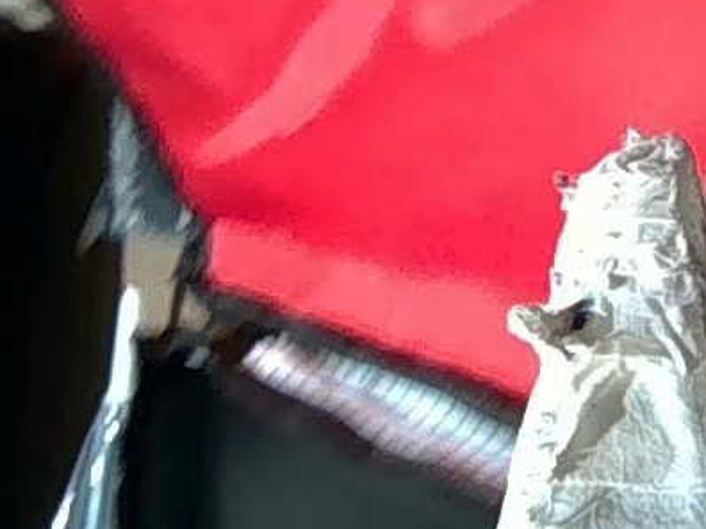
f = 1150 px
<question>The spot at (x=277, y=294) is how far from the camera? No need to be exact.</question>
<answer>Maybe 16 inches.</answer>
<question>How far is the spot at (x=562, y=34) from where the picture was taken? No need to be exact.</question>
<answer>Maybe 11 inches.</answer>
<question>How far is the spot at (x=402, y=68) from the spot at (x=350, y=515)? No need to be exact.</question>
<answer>They're about 6 inches apart.</answer>
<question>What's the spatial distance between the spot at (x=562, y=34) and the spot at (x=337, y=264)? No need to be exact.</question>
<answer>5 inches or so.</answer>
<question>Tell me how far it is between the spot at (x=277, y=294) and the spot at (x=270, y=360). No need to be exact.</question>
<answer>Just about 1 inch.</answer>
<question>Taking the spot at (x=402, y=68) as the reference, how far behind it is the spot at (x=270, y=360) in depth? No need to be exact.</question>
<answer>Around 3 inches, I think.</answer>
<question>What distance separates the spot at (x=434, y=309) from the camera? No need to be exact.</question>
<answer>The spot at (x=434, y=309) sits about 14 inches away.</answer>
